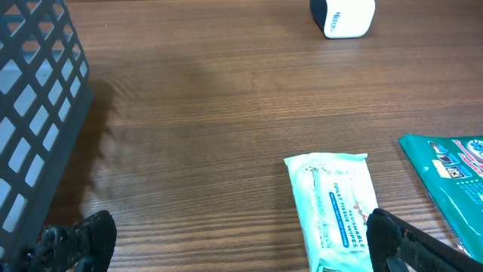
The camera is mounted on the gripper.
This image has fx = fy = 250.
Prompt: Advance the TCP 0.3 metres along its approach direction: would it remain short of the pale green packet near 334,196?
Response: nope

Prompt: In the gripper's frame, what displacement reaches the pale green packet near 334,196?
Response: right by 3.3 inches, down by 2.8 inches, forward by 4.0 inches

